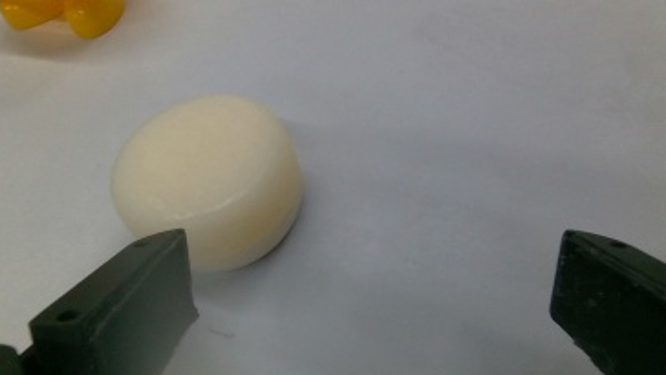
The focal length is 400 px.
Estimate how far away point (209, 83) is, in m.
0.216
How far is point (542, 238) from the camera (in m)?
0.145
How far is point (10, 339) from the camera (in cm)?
15.1
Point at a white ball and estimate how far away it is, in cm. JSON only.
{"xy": [207, 178], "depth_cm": 13.2}
